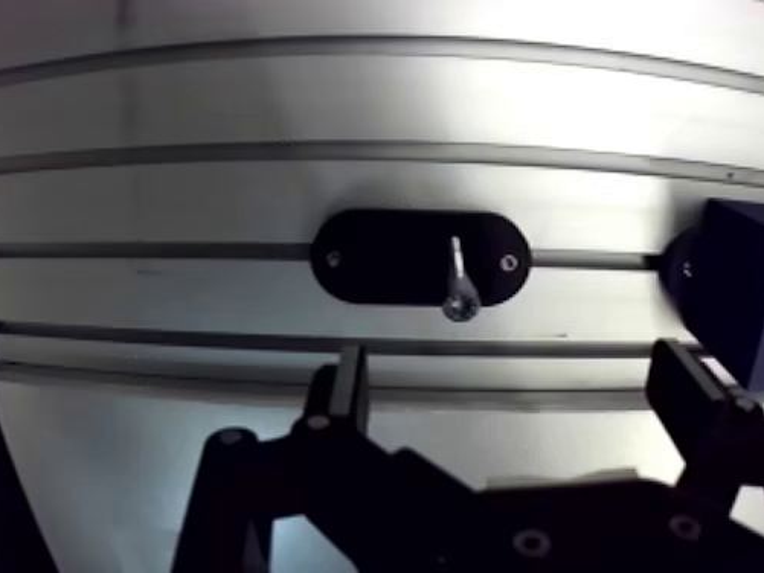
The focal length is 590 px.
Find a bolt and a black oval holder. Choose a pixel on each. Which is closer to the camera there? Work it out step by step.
Bolt: pixel (456, 282), depth ~ 23.9 cm
Black oval holder: pixel (374, 256), depth ~ 26.5 cm
Compare the depths: 23.9 < 26.5
Closer to the camera: bolt
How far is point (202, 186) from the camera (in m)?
0.272
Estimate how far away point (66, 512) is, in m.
0.334
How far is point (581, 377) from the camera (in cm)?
30.7
